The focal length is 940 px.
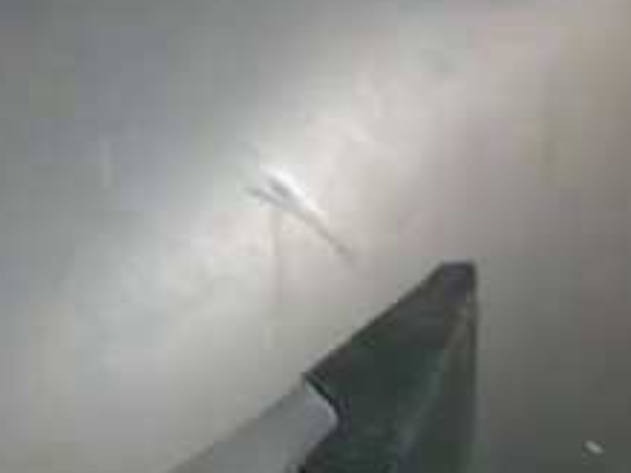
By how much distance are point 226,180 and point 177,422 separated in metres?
0.052

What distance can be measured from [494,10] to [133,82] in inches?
3.34

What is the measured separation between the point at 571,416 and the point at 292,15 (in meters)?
0.111

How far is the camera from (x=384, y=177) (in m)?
0.212

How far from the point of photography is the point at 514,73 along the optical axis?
0.695 feet

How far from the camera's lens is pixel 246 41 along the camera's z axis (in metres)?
0.221

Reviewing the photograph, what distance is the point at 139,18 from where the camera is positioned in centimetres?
22.5

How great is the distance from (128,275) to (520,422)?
0.090m

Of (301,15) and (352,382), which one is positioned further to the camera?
(301,15)

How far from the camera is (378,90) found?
0.706ft

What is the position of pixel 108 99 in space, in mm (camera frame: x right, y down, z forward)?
(-46, -32, 223)

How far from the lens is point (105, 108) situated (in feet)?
0.729

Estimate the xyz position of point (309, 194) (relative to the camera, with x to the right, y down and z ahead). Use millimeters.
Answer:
(-1, -10, 213)

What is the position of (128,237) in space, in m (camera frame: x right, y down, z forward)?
(-0.040, 0.000, 0.216)

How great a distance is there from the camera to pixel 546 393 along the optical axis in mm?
199

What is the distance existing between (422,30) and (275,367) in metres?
0.083

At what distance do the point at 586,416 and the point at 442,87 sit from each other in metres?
0.080

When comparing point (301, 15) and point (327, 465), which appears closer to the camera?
point (327, 465)

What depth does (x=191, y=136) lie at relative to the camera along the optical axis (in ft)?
0.717

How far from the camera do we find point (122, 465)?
0.683ft
